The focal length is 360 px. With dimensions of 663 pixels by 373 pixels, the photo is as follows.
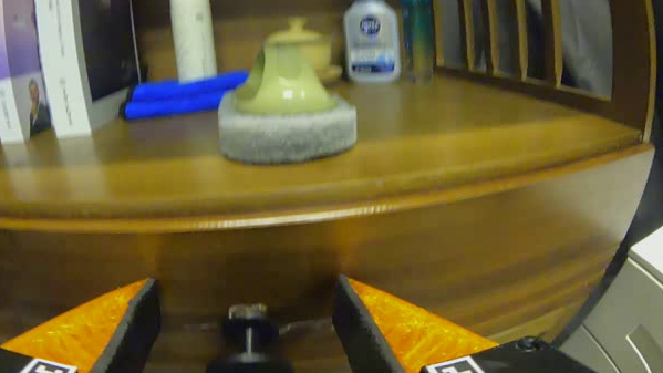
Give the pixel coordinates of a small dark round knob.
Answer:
(249,362)

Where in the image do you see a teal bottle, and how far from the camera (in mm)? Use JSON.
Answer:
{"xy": [416, 13], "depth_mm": 348}

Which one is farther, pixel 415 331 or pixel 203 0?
pixel 203 0

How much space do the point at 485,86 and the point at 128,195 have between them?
0.352 m

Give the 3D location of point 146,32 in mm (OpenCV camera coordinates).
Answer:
(-228, -223, 375)

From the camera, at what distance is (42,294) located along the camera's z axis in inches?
5.10

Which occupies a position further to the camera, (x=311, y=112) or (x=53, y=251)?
(x=311, y=112)

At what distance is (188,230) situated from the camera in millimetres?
130

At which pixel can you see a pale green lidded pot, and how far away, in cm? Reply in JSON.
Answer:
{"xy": [285, 80], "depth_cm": 17.2}

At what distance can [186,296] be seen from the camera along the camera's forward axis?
0.466 ft

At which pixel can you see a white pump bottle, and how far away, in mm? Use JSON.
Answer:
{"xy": [193, 17], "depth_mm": 312}

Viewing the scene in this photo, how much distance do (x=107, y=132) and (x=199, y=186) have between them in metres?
0.155

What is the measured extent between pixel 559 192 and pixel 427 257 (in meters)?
0.084

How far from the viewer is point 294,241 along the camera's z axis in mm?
142

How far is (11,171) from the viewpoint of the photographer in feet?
0.521

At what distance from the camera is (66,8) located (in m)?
0.190

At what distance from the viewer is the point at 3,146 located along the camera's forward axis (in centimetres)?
21.0

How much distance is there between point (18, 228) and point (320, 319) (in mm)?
147

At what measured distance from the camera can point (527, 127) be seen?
211 mm

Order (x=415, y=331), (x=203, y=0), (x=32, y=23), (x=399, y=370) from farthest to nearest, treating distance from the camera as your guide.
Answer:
(x=203, y=0)
(x=32, y=23)
(x=415, y=331)
(x=399, y=370)

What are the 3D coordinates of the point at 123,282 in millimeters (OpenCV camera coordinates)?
(-86, 51, 134)
